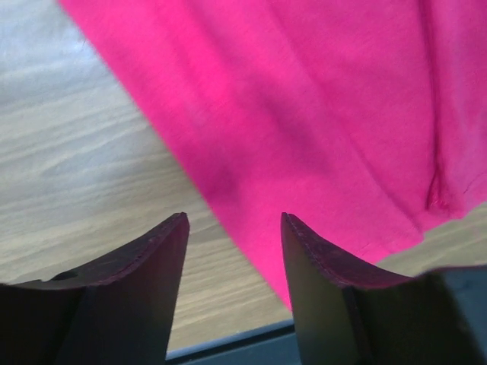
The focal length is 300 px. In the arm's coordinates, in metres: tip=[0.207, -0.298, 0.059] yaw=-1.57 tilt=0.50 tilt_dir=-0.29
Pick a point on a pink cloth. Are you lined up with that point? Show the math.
Pink cloth: pixel (335, 113)
Where the gripper would land: (226, 187)
Gap right in the image ≈ 0.065 m
Gap up in the image ≈ 0.044 m
Image right, in the arm's axes = (cos(yaw), sin(yaw)) = (cos(-1.57), sin(-1.57)) = (0.001, -1.000)
Image up, in the arm's axes = (-sin(yaw), cos(yaw)) = (1.000, 0.001)
Move = gap right × image right + gap up × image up = 0.065 × (0.001, -1.000) + 0.044 × (1.000, 0.001) = (0.044, -0.065) m
New position = tip + move = (0.207, -0.298) + (0.044, -0.065) = (0.251, -0.363) m
Length of the move = √(0.044² + (-0.065)²) = 0.078 m
Lined up (within 0.02 m)? 0.078 ≥ 0.02, so no
